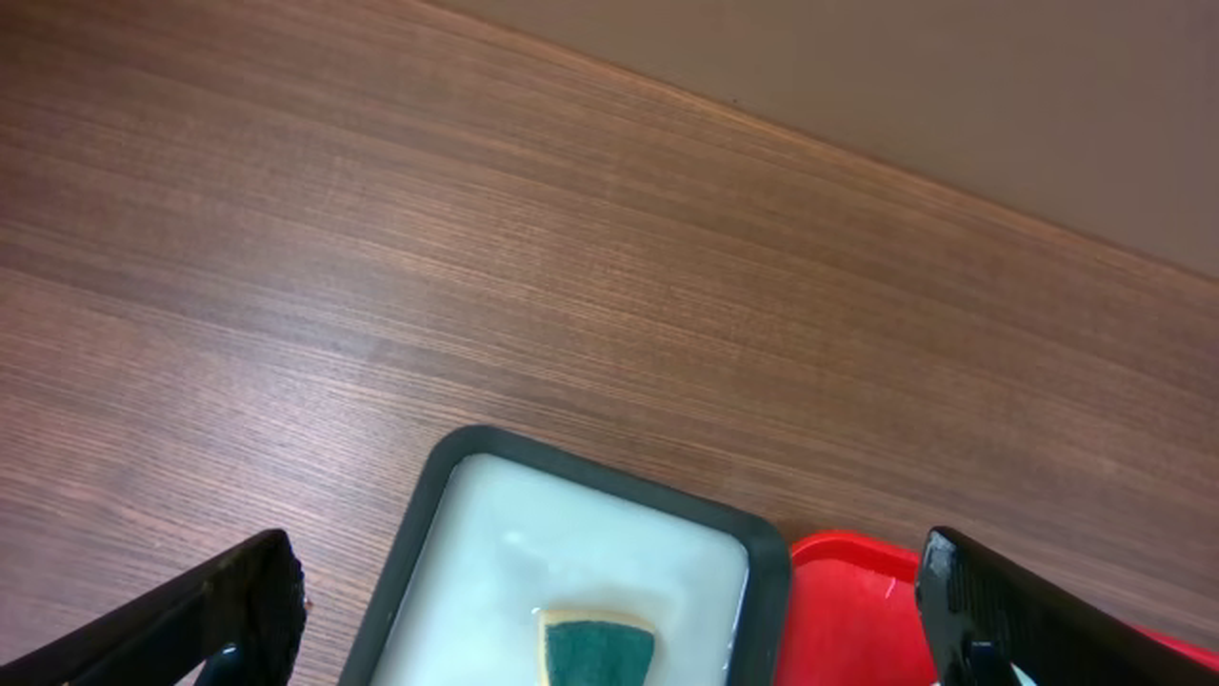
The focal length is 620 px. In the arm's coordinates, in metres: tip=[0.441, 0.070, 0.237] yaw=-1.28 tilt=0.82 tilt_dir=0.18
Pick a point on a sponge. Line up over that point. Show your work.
Sponge: pixel (599, 645)
Going straight down, the gripper lands at: (549, 568)
Offset right in the image ≈ 0.023 m
Offset up in the image ≈ -0.033 m
Image right, in the arm's axes = (cos(yaw), sin(yaw)) = (cos(-1.28), sin(-1.28)) = (0.287, -0.958)
Image up, in the arm's axes = (-sin(yaw), cos(yaw)) = (0.958, 0.287)
Move = offset right × image right + offset up × image up = 0.023 × (0.287, -0.958) + (-0.033) × (0.958, 0.287) = (-0.025, -0.032) m
Goal = tip + move = (0.441, 0.070) + (-0.025, -0.032) = (0.416, 0.038) m
Distance to move = √((-0.025)² + (-0.032)²) = 0.041 m
Already lined up (within 0.02 m)? 0.041 ≥ 0.02, so no
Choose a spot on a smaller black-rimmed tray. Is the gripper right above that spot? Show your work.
Smaller black-rimmed tray: pixel (477, 439)
Going straight down, the gripper lands at: (549, 568)
Offset right in the image ≈ -0.043 m
Offset up in the image ≈ 0.066 m
Image right, in the arm's axes = (cos(yaw), sin(yaw)) = (cos(-1.28), sin(-1.28)) = (0.287, -0.958)
Image up, in the arm's axes = (-sin(yaw), cos(yaw)) = (0.958, 0.287)
Move = offset right × image right + offset up × image up = -0.043 × (0.287, -0.958) + 0.066 × (0.958, 0.287) = (0.051, 0.060) m
Goal = tip + move = (0.441, 0.070) + (0.051, 0.060) = (0.492, 0.130) m
Distance to move = √(0.051² + 0.060²) = 0.079 m
Lined up (within 0.02 m)? 0.079 ≥ 0.02, so no
